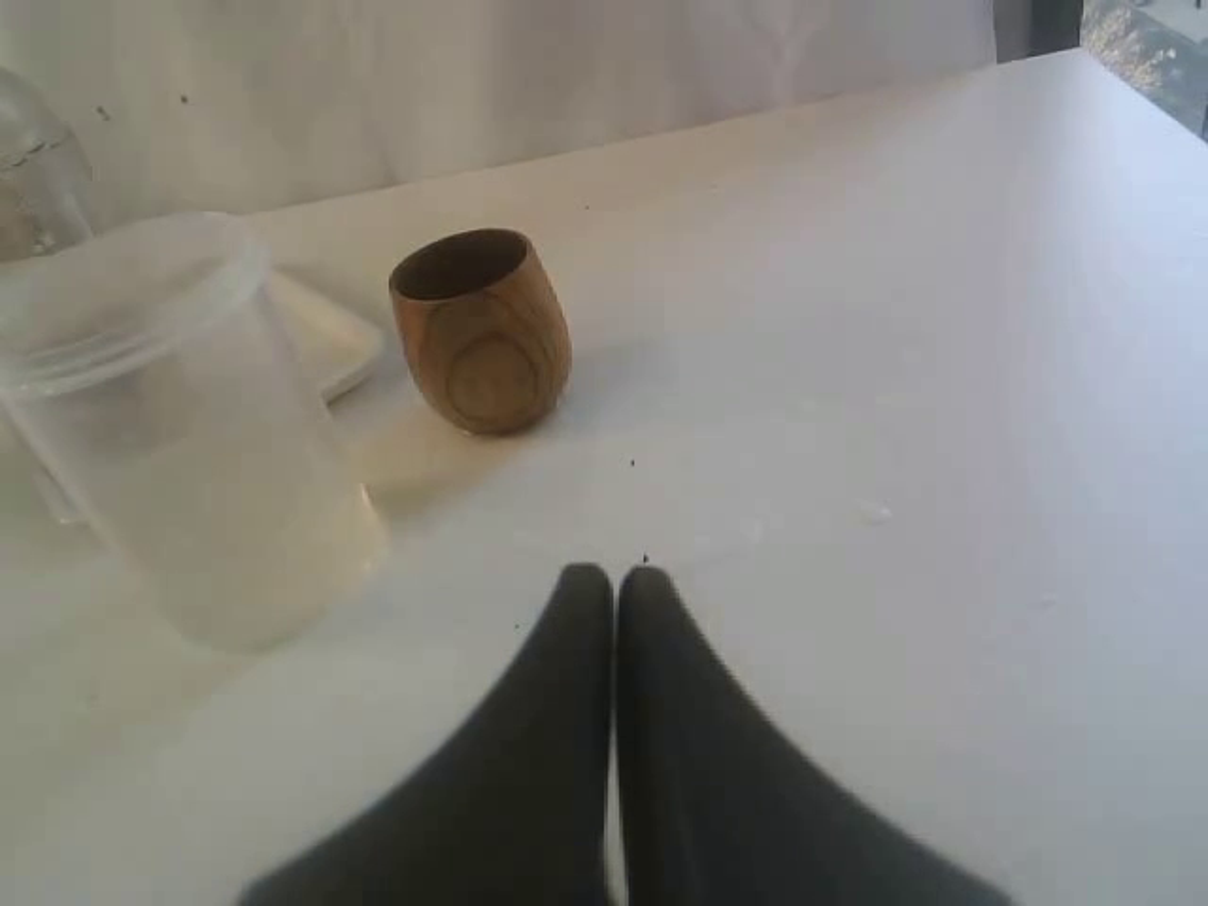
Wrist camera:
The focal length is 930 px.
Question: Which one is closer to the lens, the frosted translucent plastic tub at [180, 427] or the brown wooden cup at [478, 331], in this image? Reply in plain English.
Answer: The frosted translucent plastic tub at [180, 427] and the brown wooden cup at [478, 331] differ in depth, and the closer of them is the frosted translucent plastic tub.

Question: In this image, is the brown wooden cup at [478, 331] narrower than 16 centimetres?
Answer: Yes.

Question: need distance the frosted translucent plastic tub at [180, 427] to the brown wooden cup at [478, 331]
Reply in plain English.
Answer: A straight line from the frosted translucent plastic tub at [180, 427] to the brown wooden cup at [478, 331] would be 139 millimetres long.

